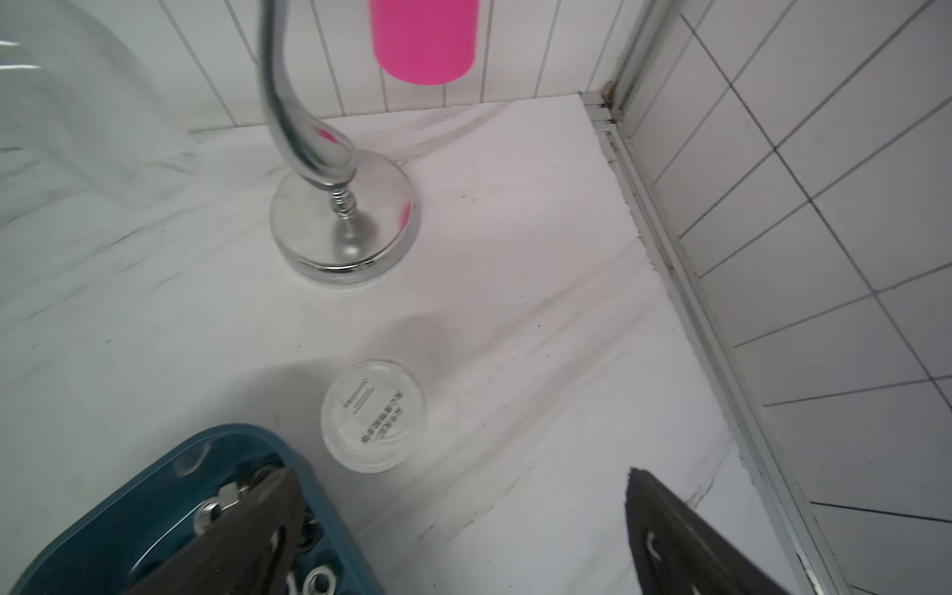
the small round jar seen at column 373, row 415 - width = 6.9 centimeters
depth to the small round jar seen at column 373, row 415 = 22.7 centimeters
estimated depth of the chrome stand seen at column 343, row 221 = 32.8 centimeters
